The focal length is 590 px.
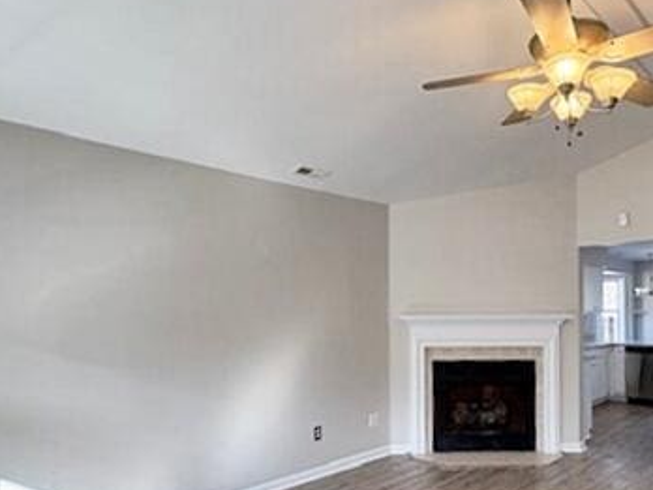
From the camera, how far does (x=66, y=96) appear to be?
128 inches

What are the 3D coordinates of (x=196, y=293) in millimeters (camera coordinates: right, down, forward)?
(-878, 350, 4139)

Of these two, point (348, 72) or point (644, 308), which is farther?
point (644, 308)

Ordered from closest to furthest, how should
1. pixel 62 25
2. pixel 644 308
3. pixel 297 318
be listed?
pixel 62 25, pixel 297 318, pixel 644 308

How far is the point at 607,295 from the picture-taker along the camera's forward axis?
8287mm

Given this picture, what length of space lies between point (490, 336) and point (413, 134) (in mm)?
2224

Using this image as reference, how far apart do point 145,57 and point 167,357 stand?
1.89 metres

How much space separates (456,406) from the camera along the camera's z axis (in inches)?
222

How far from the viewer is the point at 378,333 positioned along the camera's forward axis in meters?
5.52

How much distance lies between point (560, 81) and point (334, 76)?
133 cm

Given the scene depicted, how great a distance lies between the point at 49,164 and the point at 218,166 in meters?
1.10

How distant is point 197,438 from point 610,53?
133 inches

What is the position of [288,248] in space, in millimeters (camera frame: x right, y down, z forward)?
(-290, 47, 4779)

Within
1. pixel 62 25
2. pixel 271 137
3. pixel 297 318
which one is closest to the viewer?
pixel 62 25

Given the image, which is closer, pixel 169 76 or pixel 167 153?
pixel 169 76

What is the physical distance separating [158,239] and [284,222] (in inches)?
43.4

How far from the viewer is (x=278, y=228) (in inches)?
186

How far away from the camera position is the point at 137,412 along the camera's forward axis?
376 centimetres

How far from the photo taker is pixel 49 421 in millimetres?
3380

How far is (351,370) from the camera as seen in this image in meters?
5.22

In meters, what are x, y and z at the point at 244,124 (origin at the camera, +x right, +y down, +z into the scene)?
(-0.48, -0.71, 3.76)

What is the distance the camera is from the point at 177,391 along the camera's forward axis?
3.96m

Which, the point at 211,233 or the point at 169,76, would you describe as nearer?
the point at 169,76
